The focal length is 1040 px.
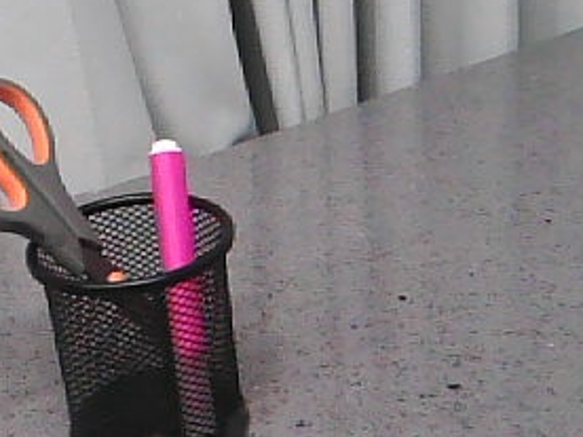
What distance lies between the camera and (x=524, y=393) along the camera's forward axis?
0.477 m

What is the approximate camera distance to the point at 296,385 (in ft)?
1.615

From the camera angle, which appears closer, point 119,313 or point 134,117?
point 119,313

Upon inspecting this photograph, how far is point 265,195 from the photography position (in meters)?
0.691

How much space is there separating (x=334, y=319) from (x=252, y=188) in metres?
0.179

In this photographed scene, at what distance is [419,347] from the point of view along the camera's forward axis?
0.516 meters

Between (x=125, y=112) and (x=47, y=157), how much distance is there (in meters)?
0.278

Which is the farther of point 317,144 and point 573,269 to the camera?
point 317,144

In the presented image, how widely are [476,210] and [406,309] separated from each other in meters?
0.125

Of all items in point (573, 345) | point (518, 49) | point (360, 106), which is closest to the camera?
point (573, 345)

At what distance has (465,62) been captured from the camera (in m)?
0.932

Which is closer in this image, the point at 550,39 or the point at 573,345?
the point at 573,345

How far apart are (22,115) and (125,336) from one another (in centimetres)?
11.5

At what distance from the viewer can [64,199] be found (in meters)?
0.431

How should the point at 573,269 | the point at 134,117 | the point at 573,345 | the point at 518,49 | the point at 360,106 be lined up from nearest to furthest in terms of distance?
1. the point at 573,345
2. the point at 573,269
3. the point at 134,117
4. the point at 360,106
5. the point at 518,49

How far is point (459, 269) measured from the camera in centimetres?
58.5

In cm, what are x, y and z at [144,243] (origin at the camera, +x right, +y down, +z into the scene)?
(-6.5, 1.1, 45.9)

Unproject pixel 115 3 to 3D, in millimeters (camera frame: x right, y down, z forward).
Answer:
(-119, -146, 698)

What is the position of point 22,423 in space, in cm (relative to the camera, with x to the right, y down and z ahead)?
(-12.6, 9.6, 47.9)

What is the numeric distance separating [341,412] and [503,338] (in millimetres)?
98

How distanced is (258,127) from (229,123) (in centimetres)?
3.8

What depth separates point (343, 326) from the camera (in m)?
0.539

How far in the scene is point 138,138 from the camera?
2.408 ft
